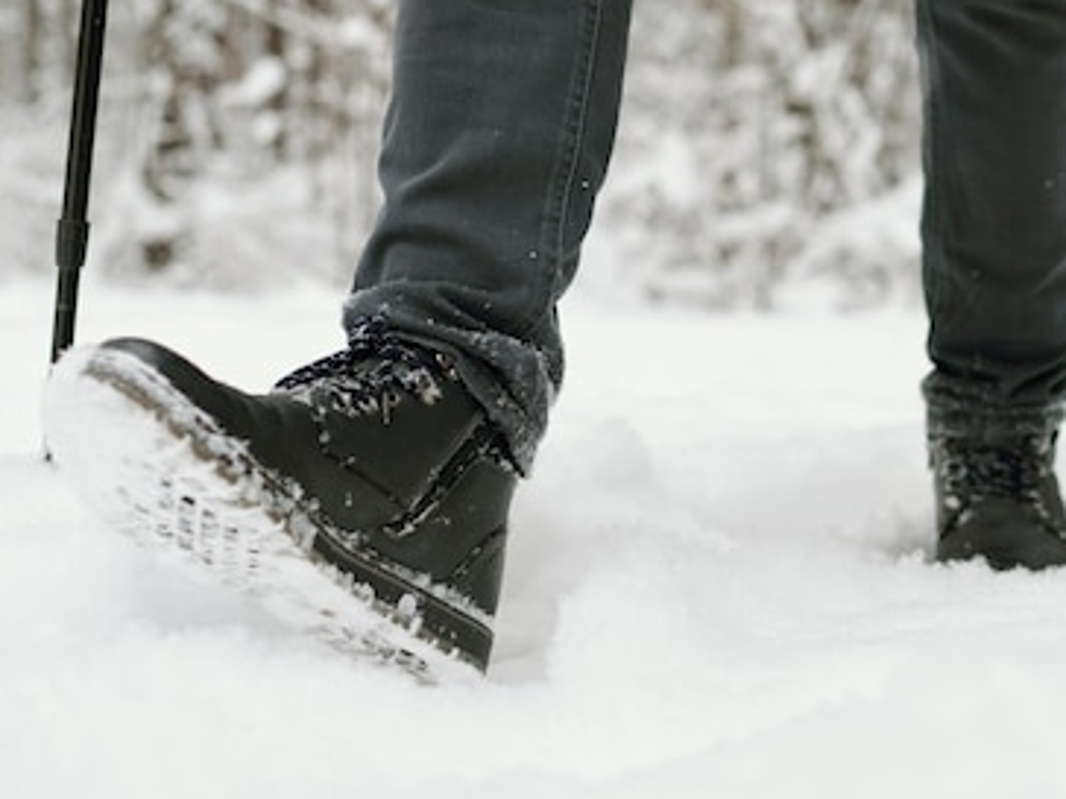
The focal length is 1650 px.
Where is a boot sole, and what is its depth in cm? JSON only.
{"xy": [224, 513], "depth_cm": 89.0}
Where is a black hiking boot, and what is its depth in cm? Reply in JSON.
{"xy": [306, 487], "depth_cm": 93.0}
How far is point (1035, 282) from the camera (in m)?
1.36
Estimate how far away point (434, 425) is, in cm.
102.5
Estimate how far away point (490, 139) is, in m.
1.08
